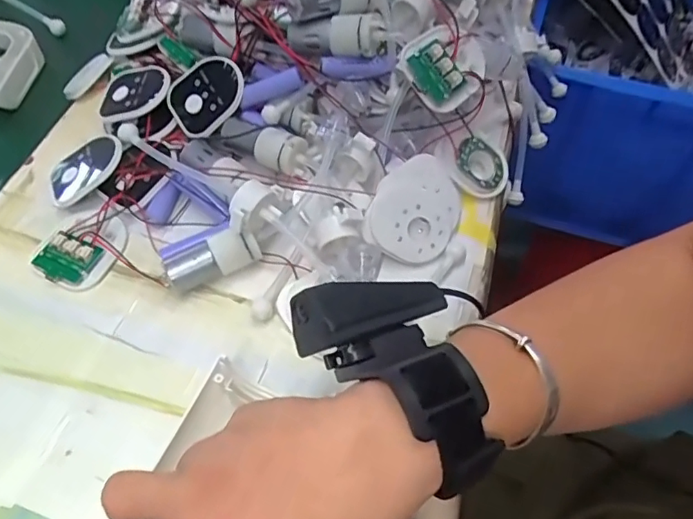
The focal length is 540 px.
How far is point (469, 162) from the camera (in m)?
0.386
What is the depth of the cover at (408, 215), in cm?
35.2
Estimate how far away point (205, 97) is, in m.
0.384
